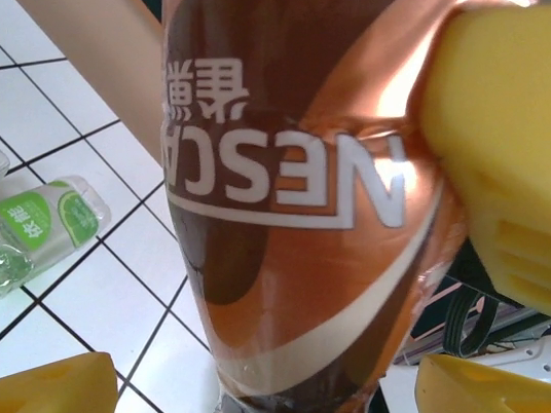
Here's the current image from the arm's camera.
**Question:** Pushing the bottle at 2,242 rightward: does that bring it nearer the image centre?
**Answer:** yes

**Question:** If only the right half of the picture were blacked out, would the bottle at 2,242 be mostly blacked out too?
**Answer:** no

